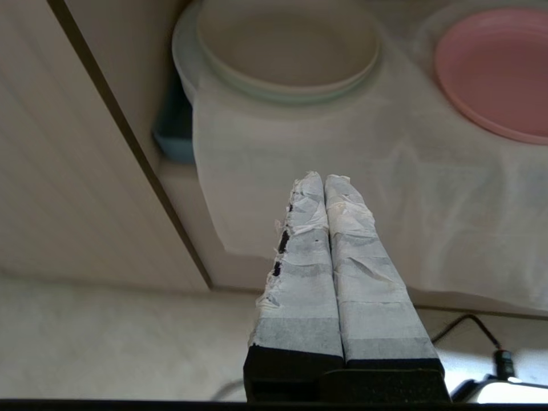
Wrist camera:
Order the surface at x=81, y=385 and the surface at x=103, y=124 by distance to the camera: which is closest?
A. the surface at x=81, y=385 B. the surface at x=103, y=124

B.

how far away is the surface at x=151, y=148 from the surface at x=33, y=138
A. 15.3 inches B. 4.1 inches C. 9.9 inches D. 6.3 inches

B.

How much farther away does the surface at x=81, y=392 sit than the surface at x=151, y=148?
A. 12.0 inches B. 3.8 inches C. 6.8 inches

A.

From the camera, how far is the surface at x=33, y=138?
A. 3.6 inches B. 7.0 inches C. 13.9 inches

C.

In this picture, how far from the camera is the surface at x=254, y=154?
A. 14.9 inches B. 32.3 inches C. 47.6 inches D. 21.9 inches

A.

I want to know how far the surface at x=81, y=385 is from the surface at x=81, y=392.

0.5 inches.

